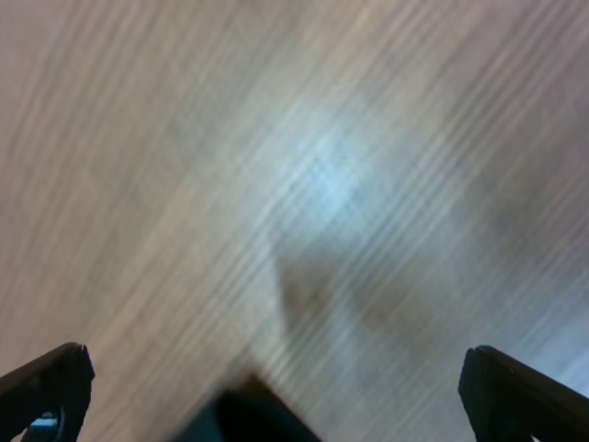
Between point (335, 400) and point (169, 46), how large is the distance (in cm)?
18.5

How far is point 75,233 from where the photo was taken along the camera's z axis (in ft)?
0.705

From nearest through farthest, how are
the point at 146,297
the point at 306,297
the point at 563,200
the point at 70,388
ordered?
the point at 70,388
the point at 563,200
the point at 306,297
the point at 146,297

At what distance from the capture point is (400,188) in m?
0.166

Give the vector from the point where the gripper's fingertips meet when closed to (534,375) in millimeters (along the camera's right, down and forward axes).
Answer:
(50, -5, -18)

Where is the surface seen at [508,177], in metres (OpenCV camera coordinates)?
(0.081, -0.017, 0.154)

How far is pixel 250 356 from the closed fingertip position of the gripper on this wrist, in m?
0.100

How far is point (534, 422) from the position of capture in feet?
0.234

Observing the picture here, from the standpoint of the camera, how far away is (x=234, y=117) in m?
0.185

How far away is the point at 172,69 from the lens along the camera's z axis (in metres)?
0.193

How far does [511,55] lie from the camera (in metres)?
0.152

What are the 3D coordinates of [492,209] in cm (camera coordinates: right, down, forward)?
(7.6, -0.5, 15.7)

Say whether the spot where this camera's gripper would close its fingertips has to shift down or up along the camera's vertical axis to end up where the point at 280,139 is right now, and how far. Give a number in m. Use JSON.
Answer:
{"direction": "up", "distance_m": 0.071}

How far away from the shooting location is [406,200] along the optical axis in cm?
16.5

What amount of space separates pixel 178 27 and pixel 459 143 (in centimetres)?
14.1

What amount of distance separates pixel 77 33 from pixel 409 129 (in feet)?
0.594

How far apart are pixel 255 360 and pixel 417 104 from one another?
134 millimetres

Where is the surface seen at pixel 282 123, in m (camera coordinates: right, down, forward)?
(-0.005, -0.044, 0.178)

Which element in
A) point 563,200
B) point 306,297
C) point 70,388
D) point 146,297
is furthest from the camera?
point 146,297

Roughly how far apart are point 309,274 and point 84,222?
12.9cm

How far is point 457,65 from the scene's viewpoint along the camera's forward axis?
0.516 ft

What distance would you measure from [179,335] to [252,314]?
0.042m

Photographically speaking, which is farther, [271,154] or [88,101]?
[88,101]

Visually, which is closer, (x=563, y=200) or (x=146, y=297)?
(x=563, y=200)

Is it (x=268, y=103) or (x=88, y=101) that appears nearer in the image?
(x=268, y=103)

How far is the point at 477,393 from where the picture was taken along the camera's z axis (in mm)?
90

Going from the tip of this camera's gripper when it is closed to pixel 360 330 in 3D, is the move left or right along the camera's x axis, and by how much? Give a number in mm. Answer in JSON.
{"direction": "right", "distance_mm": 33}
